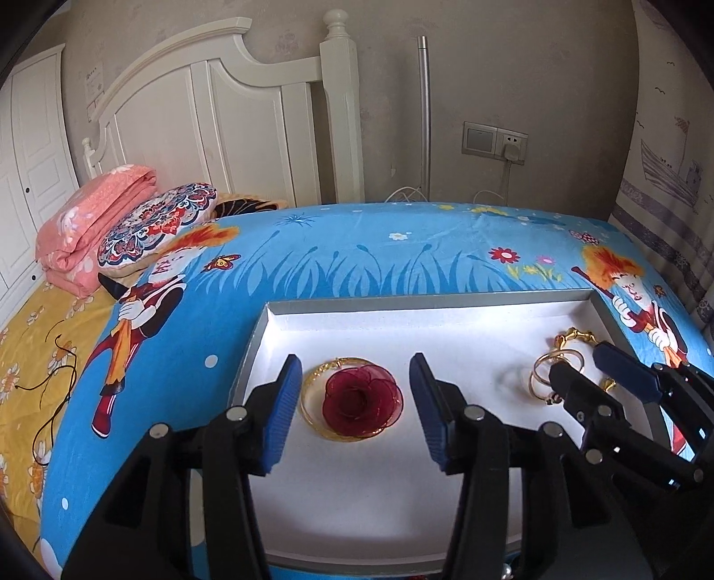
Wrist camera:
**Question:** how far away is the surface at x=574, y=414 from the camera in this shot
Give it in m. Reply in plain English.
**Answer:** In this image, the depth of the surface at x=574, y=414 is roughly 0.088 m.

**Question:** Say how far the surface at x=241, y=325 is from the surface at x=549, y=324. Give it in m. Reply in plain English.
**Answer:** The estimated distance from the surface at x=549, y=324 to the surface at x=241, y=325 is 0.266 m.

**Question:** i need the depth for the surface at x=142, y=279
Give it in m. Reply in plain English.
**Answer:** Measured from the camera, the surface at x=142, y=279 is 0.286 m away.

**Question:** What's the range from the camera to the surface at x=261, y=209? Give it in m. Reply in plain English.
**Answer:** The estimated depth of the surface at x=261, y=209 from the camera is 0.651 m.

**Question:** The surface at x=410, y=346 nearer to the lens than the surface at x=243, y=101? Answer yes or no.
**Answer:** yes

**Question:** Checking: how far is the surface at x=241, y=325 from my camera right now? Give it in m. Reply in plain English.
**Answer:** Measured from the camera, the surface at x=241, y=325 is 0.226 m away.

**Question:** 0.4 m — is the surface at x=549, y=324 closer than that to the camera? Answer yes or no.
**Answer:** yes

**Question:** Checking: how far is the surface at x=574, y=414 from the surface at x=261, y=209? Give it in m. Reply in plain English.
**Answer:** The estimated distance from the surface at x=261, y=209 to the surface at x=574, y=414 is 0.713 m.

